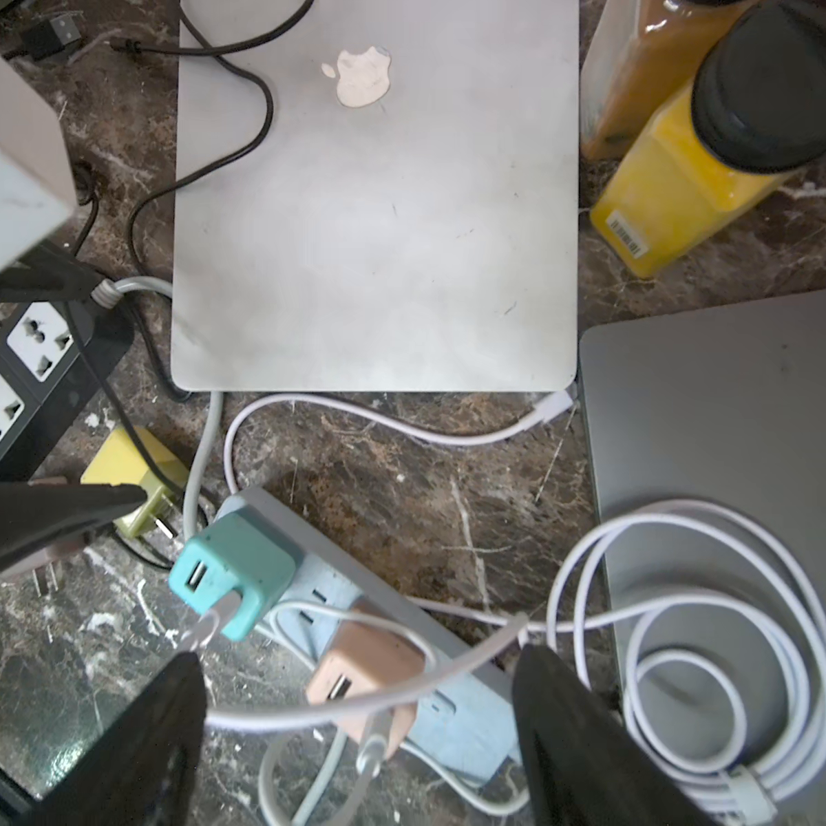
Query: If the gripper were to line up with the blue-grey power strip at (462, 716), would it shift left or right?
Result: right
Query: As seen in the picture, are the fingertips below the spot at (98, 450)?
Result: yep
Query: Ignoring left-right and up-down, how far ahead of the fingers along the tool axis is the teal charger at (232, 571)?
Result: 3.0in
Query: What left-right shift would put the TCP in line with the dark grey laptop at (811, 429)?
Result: right 7.8in
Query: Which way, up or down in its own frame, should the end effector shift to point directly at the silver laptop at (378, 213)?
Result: up
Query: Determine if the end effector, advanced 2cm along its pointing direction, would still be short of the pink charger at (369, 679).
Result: yep
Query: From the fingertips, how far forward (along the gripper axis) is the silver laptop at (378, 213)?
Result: 7.6in
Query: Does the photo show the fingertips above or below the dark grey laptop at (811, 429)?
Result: below
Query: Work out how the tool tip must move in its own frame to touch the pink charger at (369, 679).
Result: right 0.1in, down 3.0in, forward 2.1in
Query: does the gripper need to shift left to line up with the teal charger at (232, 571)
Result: yep
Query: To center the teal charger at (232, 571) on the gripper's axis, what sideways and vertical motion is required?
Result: left 2.1in, down 1.9in
